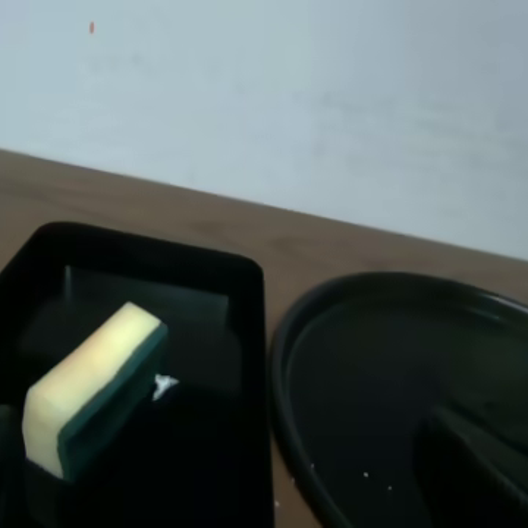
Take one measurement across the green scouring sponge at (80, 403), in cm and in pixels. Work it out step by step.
Real size ~ 10.2 cm
Edges: (29, 459), (159, 319)
Size in the image = sqrt((159 - 29)**2 + (459 - 319)**2) = 191 px
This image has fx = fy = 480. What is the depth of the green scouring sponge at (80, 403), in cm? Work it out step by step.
Distance = focal length * real size / size in the image = 480 * 10.2 / 191 = 25.6 cm
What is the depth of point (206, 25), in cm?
51.9
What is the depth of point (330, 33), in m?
0.51
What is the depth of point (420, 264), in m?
0.56
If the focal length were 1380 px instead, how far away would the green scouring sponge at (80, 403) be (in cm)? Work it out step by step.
Distance = focal length * real size / size in the image = 1380 * 10.2 / 191 = 73.7 cm
